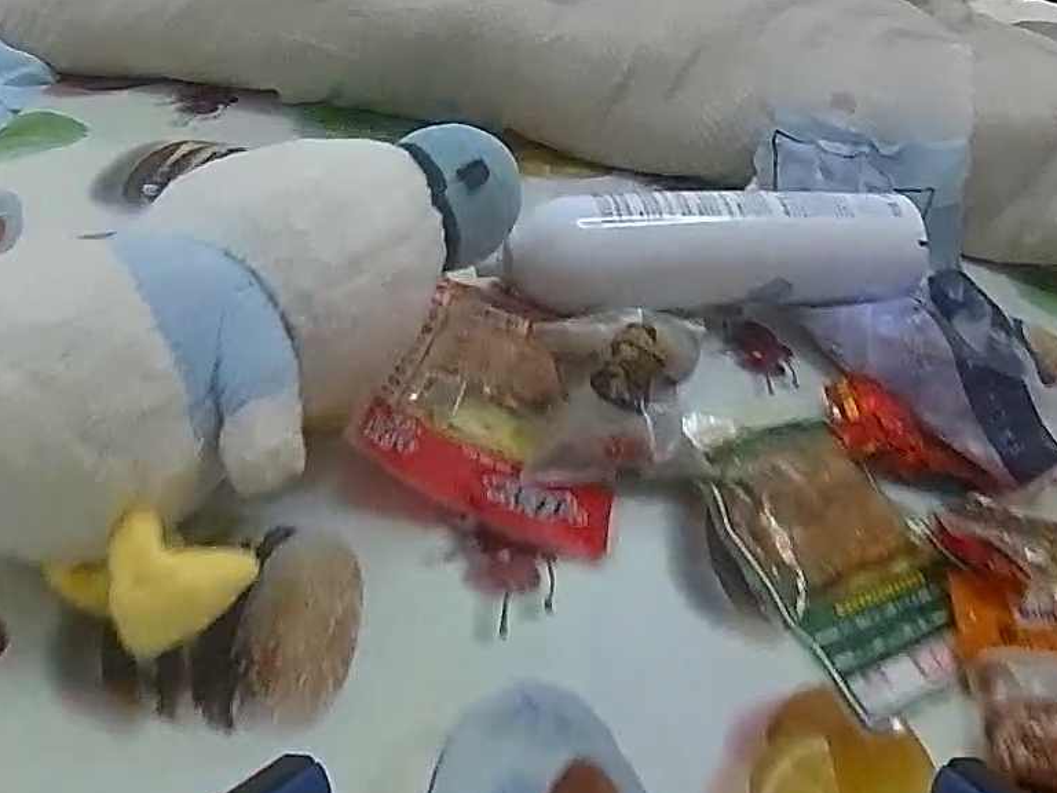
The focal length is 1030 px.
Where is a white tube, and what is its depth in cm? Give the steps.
Position in the image: (646, 248)
Opposite edges: (709, 192), (713, 306)
Apparent span = sqrt((713 - 709)^2 + (306 - 192)^2) = 114 px
True span: about 5.6 cm
Depth = focal length * true span / apparent span = 1030 * 5.6 / 114 = 50.6 cm
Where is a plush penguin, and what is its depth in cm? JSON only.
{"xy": [87, 384], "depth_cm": 24.5}
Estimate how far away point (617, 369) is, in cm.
39.6
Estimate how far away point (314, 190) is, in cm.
32.3
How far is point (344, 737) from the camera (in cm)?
29.7
